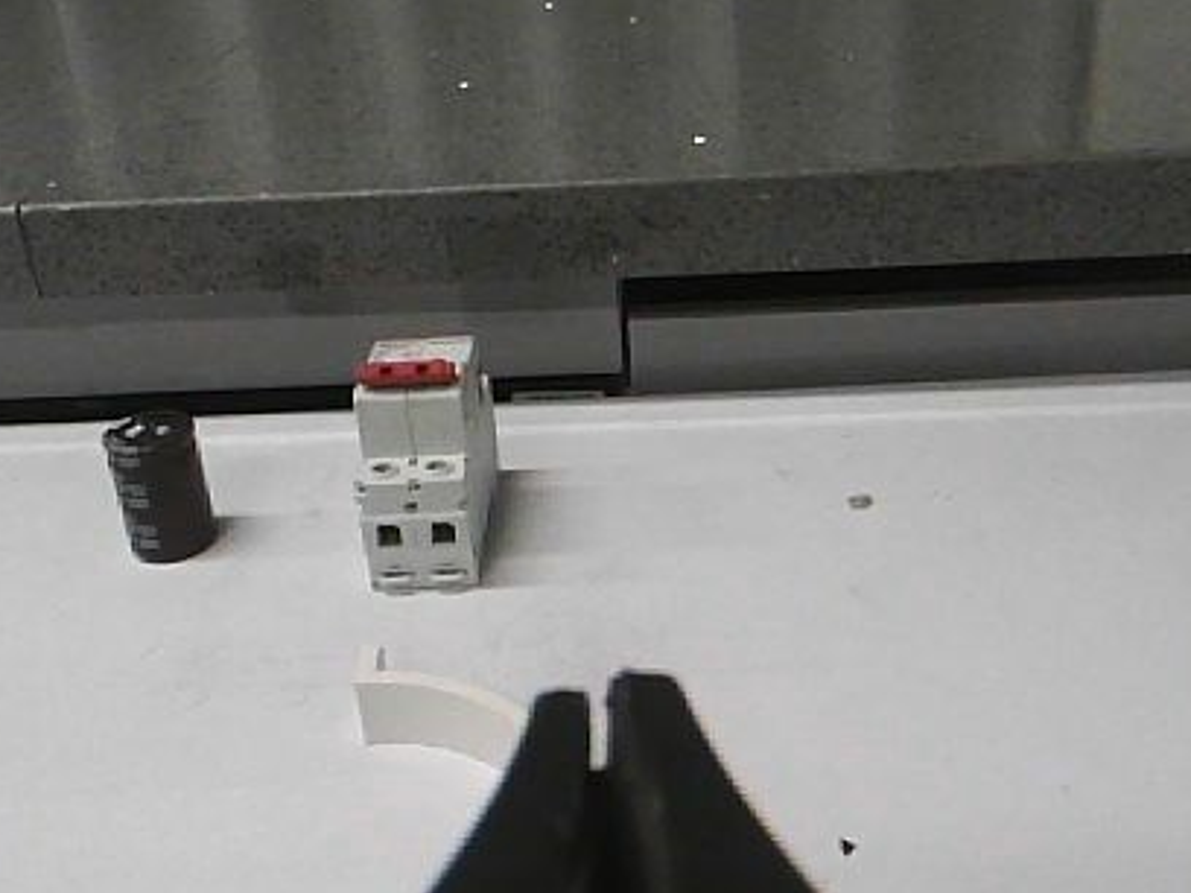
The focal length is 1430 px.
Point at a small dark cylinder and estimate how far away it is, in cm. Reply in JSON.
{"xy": [156, 465], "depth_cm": 48.1}
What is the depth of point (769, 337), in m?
0.576
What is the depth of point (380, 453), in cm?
47.0
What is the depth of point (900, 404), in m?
0.572
